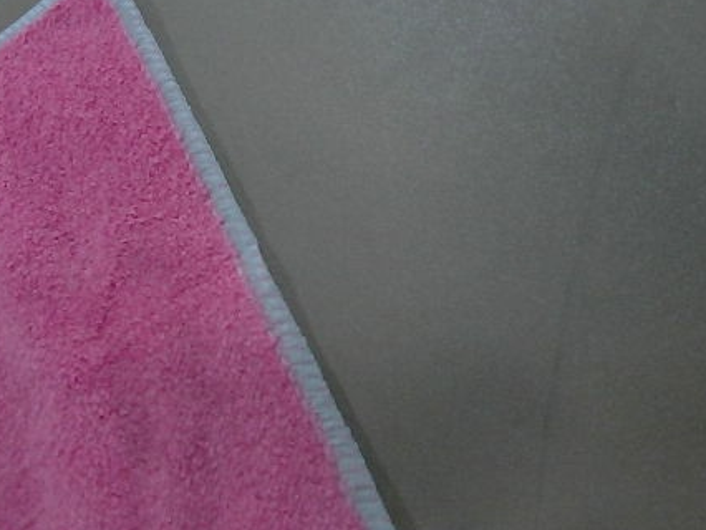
Input: is the spot at pixel 642,424 nearer to camera compared to the spot at pixel 24,302
Answer yes or no.
Output: yes
Input: Of the spot at pixel 27,111 and the spot at pixel 592,47, which sits deeper in the scene? Answer in a sentence.
Output: Of the spot at pixel 27,111 and the spot at pixel 592,47, the camera is farther from the spot at pixel 27,111.
Input: What depth would a depth sensor at the camera report for the spot at pixel 522,272? Answer in a sentence.
Output: The range from the camera to the spot at pixel 522,272 is 0.181 m.
Input: Say the depth of the spot at pixel 295,464. Answer in a sentence.
Output: The spot at pixel 295,464 is at a depth of 0.182 m.
Input: Compute the depth of the spot at pixel 635,491 in camera coordinates. Answer in a sentence.
Output: The estimated depth of the spot at pixel 635,491 from the camera is 0.161 m.
Input: Based on this photo, what's the distance between the spot at pixel 642,424 and the spot at pixel 27,111? Answer in a sentence.
Output: The spot at pixel 642,424 and the spot at pixel 27,111 are 0.203 m apart.
